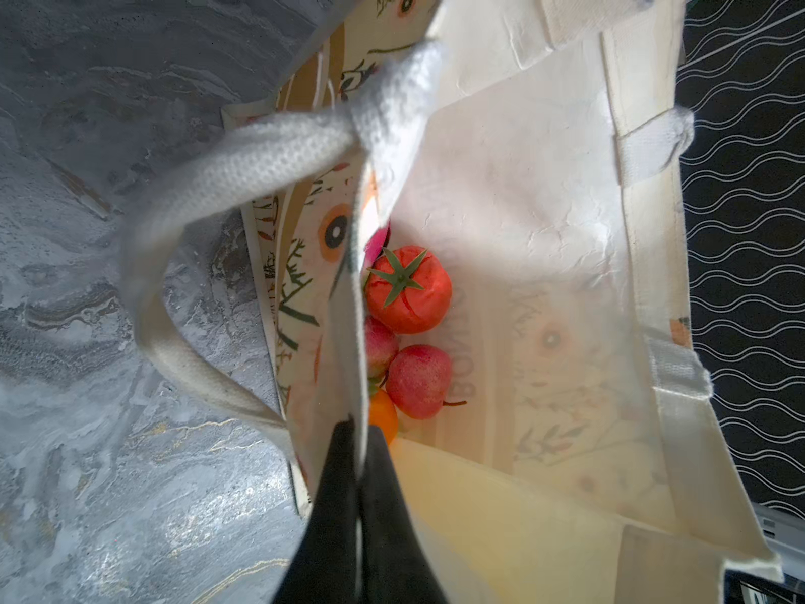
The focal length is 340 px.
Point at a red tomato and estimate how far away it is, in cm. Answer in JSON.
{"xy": [410, 286], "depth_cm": 28.3}
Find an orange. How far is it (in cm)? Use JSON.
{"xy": [383, 410], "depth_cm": 27.7}
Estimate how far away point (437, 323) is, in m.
0.296
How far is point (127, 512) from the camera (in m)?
0.252
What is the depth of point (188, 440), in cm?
27.7
